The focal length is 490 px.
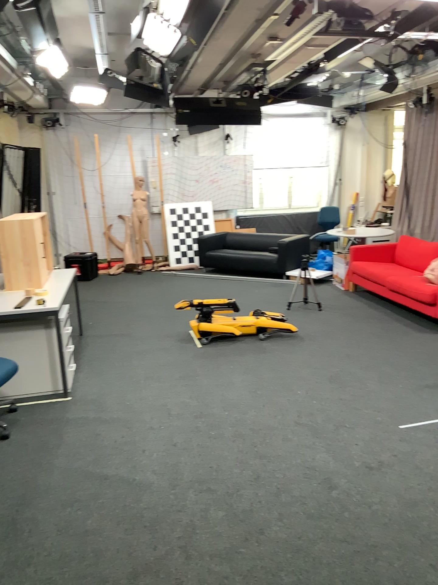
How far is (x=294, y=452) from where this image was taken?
289 centimetres

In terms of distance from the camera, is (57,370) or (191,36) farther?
(191,36)

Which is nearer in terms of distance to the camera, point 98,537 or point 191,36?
point 98,537

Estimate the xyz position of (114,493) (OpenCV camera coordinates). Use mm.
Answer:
(-548, 1091, 2559)

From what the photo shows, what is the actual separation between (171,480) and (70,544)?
2.02ft

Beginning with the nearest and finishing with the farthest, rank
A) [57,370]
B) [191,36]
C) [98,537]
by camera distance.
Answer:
[98,537]
[57,370]
[191,36]

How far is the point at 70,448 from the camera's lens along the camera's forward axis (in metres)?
3.01

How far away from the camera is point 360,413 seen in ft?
10.9

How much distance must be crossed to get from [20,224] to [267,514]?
10.0 feet

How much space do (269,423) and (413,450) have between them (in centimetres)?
90

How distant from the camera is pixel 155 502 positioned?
2477 millimetres

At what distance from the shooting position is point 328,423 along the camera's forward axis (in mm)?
3225

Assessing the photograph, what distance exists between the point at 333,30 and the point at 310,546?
374 centimetres

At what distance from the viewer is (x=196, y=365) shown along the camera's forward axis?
4.28m

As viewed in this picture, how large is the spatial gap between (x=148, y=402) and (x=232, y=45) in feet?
11.0

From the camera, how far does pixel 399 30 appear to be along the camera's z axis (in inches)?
144

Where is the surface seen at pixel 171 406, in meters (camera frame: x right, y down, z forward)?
(-0.34, 0.87, 3.52)

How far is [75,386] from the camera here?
3928mm

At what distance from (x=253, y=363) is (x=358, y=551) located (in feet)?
7.40

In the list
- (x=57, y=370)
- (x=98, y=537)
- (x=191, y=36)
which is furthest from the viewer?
(x=191, y=36)

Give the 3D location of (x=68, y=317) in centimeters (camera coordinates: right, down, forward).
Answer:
(-144, 30, 469)

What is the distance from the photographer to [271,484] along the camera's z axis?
8.52ft
